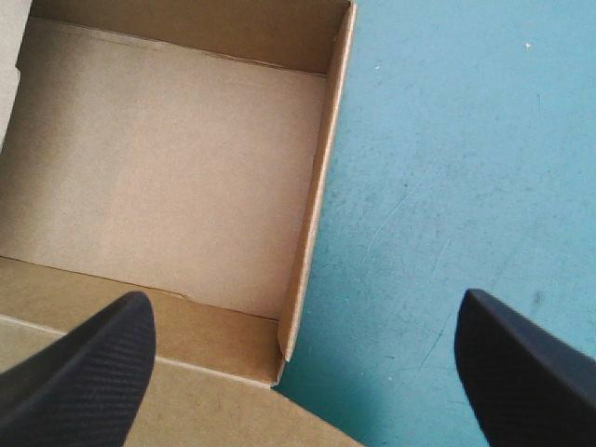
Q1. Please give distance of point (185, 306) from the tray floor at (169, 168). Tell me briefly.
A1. 10.1 centimeters

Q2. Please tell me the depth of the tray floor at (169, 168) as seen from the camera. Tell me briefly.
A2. Roughly 33.6 centimeters.

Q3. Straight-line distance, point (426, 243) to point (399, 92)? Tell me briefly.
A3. About 11.3 centimeters, straight-line.

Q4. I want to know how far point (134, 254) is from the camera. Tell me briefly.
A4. Maybe 32.9 centimeters.

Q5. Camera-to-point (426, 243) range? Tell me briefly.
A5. Roughly 33.0 centimeters.

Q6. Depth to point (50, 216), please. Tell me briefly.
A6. Somewhere near 33.2 centimeters.

